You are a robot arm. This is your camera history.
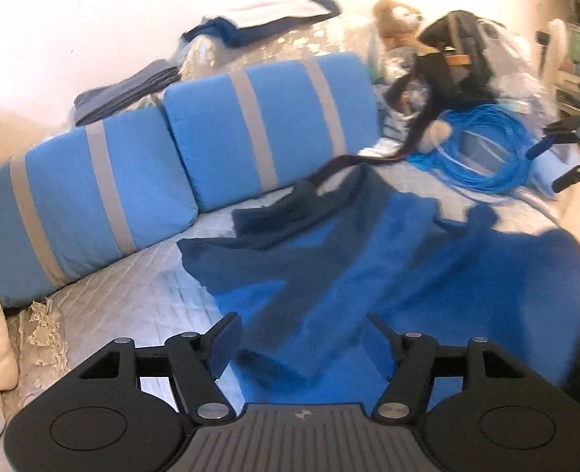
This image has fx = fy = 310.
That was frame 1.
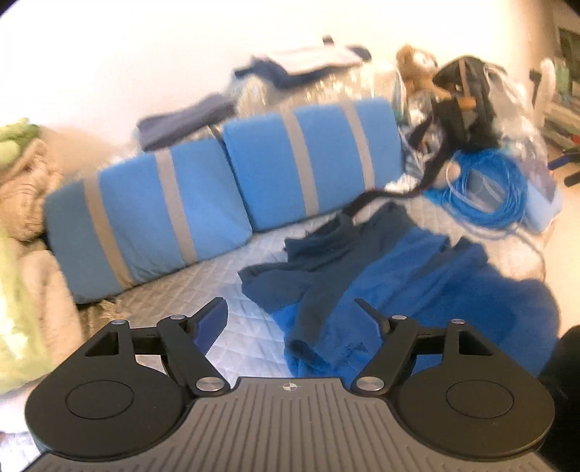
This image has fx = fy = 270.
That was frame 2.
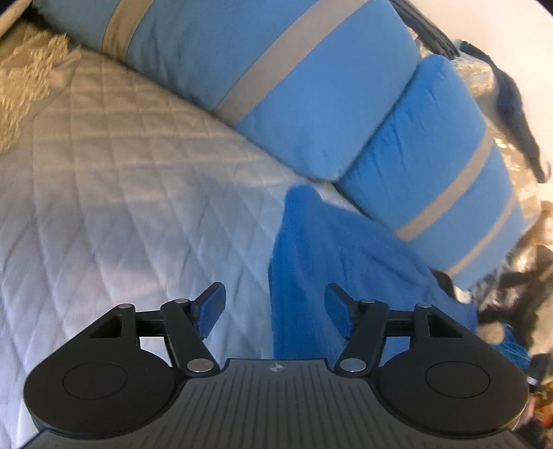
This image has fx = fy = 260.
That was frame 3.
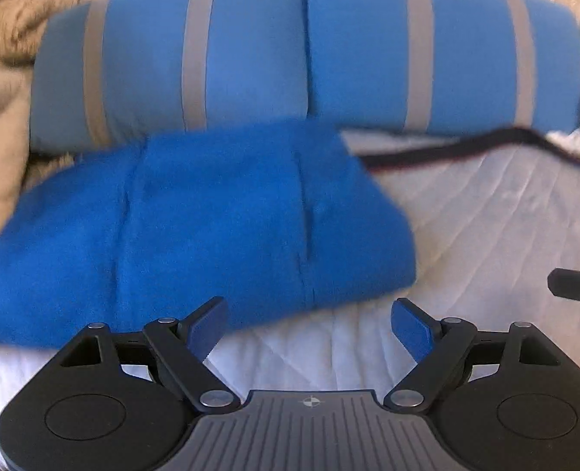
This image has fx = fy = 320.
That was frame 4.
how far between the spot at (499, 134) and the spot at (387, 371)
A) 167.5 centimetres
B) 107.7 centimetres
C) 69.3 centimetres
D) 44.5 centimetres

D

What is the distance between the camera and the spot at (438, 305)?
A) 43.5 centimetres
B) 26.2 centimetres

B

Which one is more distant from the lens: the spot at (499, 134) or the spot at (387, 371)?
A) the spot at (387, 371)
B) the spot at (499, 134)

B

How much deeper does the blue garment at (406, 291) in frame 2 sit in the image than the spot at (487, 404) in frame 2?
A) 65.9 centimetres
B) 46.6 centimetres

B

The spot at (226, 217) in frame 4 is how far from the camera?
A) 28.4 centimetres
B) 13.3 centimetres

A

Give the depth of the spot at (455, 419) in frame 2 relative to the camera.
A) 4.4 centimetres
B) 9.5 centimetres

A

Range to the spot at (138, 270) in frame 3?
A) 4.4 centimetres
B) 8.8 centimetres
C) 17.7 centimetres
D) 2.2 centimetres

C

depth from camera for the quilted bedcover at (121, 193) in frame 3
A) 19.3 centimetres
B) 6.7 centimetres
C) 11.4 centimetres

A

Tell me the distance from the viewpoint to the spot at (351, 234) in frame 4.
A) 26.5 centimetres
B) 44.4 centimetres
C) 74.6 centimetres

A

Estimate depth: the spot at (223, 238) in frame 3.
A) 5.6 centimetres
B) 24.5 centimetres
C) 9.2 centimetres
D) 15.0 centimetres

B

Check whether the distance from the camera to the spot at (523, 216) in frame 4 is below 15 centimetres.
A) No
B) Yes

A

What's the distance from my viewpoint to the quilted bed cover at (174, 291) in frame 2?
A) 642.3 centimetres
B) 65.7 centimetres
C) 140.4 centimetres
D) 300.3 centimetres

B

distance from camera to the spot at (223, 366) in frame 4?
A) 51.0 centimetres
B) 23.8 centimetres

B

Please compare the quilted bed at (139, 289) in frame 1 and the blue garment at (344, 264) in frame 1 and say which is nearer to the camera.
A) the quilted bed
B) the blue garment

B

